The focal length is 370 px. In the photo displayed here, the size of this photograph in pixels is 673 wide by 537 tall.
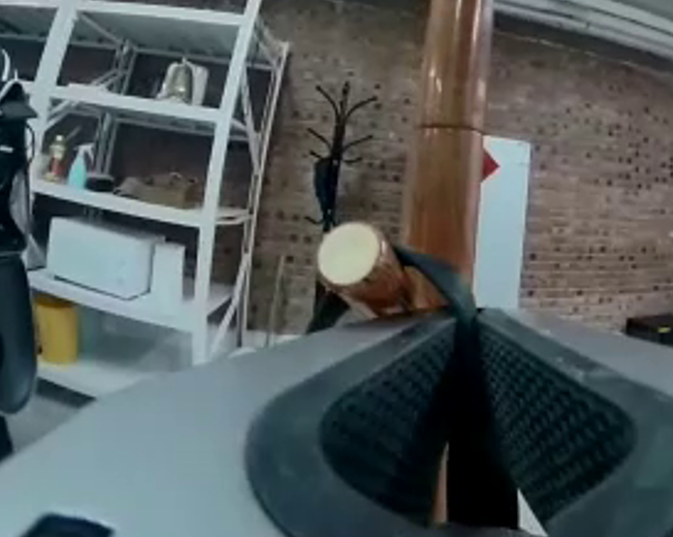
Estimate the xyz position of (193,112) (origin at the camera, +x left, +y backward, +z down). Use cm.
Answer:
(56.2, -134.1, -54.2)

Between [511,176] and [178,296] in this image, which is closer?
[511,176]

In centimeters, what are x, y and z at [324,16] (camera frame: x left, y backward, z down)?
(14.7, -177.7, -136.0)

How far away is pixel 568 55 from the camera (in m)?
1.695

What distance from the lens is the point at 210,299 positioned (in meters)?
1.784

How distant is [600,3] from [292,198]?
2004 millimetres

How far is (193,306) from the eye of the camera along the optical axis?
1632 mm

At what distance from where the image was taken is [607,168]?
1.809m

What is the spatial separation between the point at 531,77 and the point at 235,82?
163.8 centimetres

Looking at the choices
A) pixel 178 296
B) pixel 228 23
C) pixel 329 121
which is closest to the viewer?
pixel 228 23

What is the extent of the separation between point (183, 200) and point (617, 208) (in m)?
2.323

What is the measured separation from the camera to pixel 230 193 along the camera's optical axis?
77.82 inches

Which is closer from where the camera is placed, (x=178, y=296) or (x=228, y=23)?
(x=228, y=23)

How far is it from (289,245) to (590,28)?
7.313ft

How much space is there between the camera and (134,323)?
2.228 metres

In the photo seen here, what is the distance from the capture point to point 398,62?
179.1 cm

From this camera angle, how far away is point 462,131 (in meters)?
0.118
